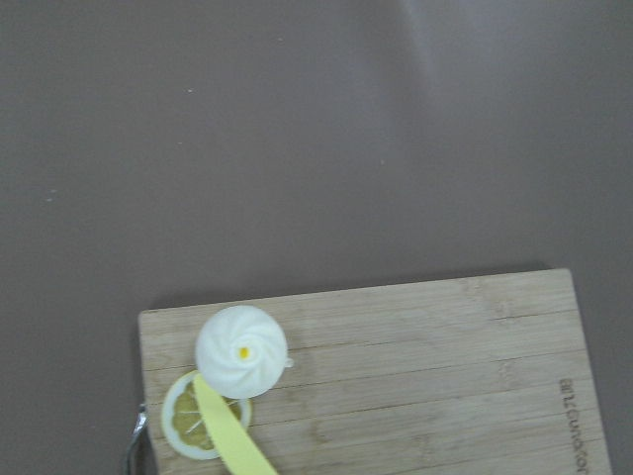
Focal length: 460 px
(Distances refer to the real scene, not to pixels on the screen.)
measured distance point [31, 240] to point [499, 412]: 14.1 inches.
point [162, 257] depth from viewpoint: 13.1 inches.
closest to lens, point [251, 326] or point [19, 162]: Point [251, 326].
